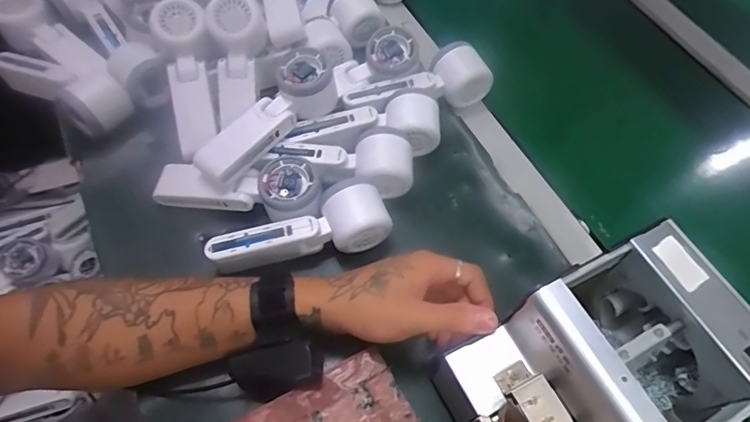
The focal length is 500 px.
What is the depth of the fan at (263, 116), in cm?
49.0
